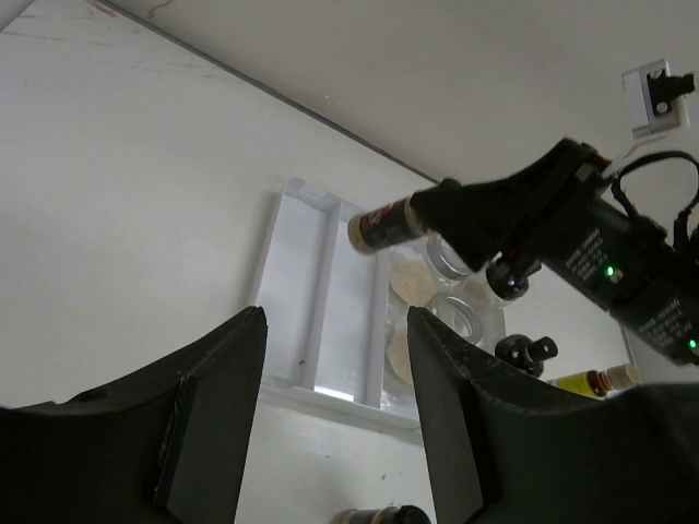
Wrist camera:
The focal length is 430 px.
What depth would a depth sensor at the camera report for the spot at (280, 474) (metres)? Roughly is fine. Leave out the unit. 0.41
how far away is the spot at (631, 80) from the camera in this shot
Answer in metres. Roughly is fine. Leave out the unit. 0.24
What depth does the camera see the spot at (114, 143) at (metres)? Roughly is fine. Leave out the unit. 0.47
